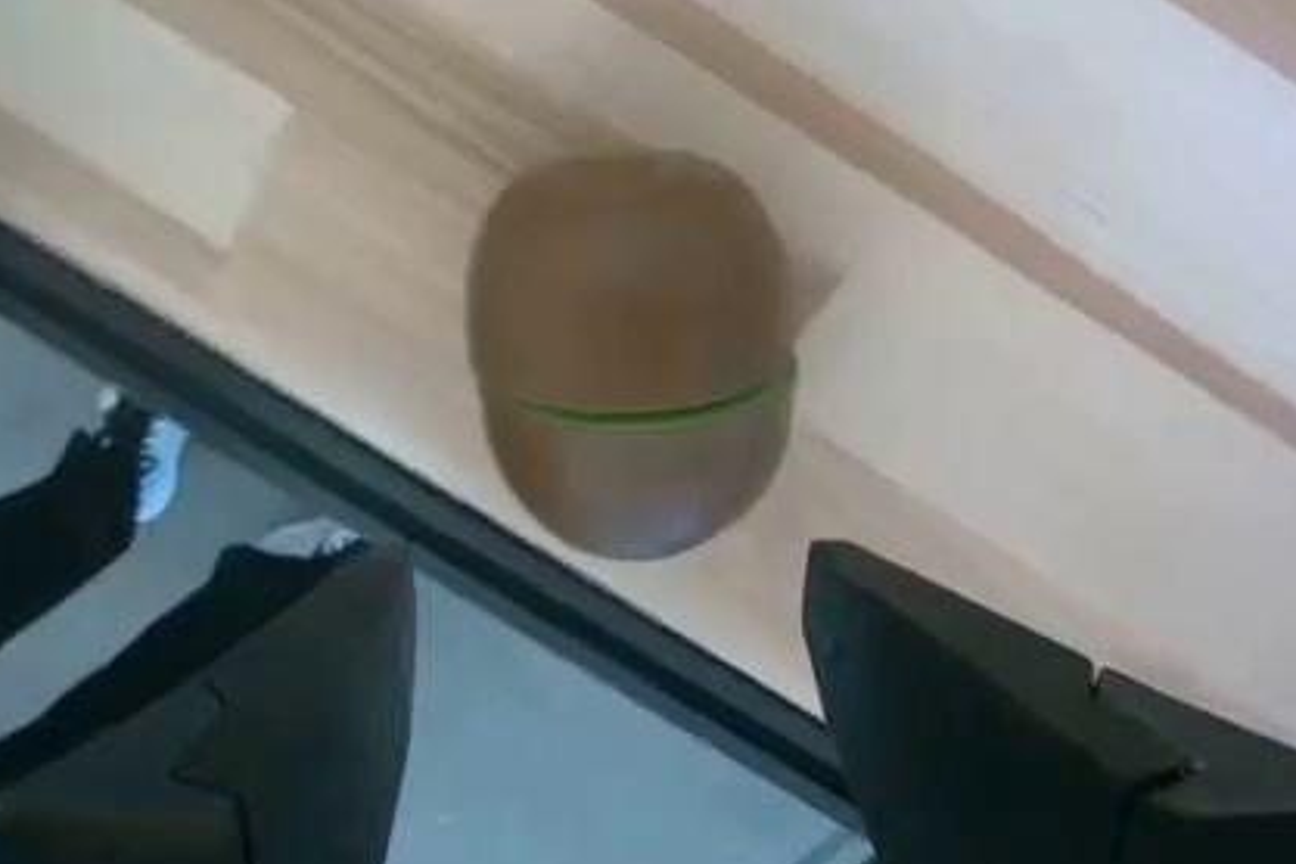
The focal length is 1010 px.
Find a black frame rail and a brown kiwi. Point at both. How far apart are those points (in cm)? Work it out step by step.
Black frame rail: pixel (296, 433), depth ≈ 21.2 cm
Brown kiwi: pixel (629, 349), depth ≈ 14.4 cm
Gap across the image ≈ 6.4 cm
Depth gap = 21.2 − 14.4 = 6.8 cm
Distance = √(gap across the image² + depth gap²) = √(6.4² + 6.8²) = 9.3 cm
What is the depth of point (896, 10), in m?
0.157
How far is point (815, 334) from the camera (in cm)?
18.1
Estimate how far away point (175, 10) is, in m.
0.181
